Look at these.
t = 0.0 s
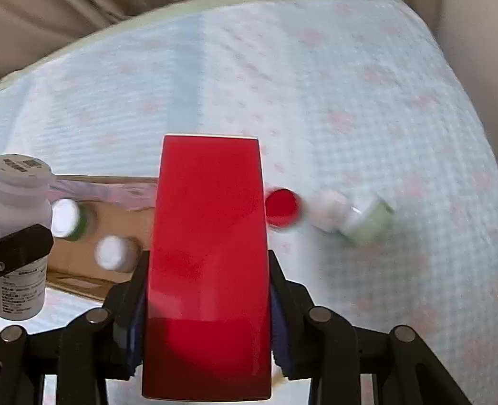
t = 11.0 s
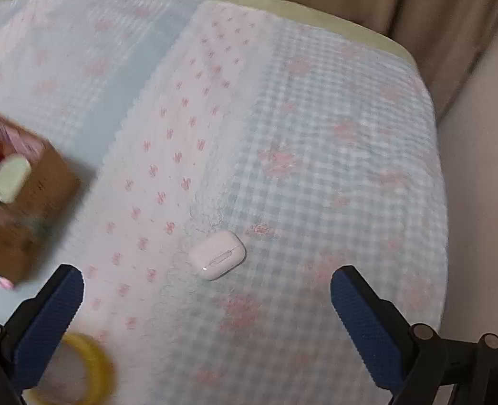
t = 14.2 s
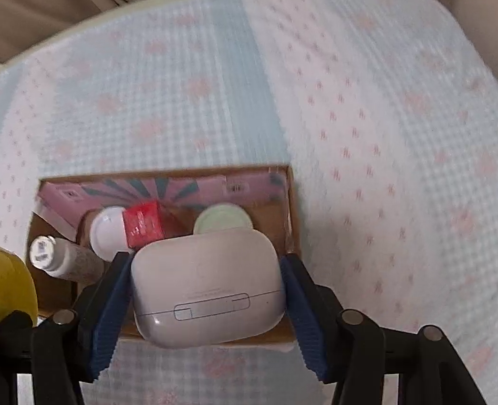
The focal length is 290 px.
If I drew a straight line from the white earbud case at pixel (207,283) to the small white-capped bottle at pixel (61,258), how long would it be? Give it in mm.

256

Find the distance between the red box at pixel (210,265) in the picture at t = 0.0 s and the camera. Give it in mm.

102

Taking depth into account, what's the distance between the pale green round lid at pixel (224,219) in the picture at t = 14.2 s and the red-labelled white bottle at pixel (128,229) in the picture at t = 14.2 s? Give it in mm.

97

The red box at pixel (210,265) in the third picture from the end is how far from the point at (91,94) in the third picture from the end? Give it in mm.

621

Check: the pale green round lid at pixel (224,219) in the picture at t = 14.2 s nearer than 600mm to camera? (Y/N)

Y

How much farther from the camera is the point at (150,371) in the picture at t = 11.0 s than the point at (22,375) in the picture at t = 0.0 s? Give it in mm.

205

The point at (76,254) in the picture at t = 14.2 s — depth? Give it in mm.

293

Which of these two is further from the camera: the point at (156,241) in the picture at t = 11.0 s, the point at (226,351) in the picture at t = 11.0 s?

point at (156,241) in the picture at t = 11.0 s

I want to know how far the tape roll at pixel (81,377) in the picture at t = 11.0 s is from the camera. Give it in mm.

224

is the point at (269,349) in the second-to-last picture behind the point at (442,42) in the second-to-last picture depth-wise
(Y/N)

N

